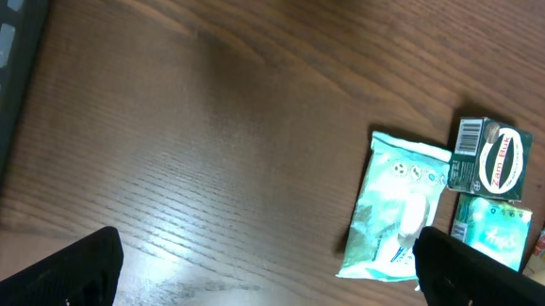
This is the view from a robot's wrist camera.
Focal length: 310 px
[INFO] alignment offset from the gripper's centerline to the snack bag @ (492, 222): 19.1 cm to the right, then 10.4 cm down
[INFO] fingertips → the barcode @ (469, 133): 24.3 cm
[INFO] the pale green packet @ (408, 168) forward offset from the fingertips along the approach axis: 13.9 cm
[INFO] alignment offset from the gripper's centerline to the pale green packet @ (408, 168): 11.5 cm to the right, then 5.8 cm down
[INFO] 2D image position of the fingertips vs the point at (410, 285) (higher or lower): higher
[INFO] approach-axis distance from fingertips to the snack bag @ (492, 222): 12.7 cm
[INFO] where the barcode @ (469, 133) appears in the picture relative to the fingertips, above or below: above
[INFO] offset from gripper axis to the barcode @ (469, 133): 17.4 cm to the right, then 3.9 cm down
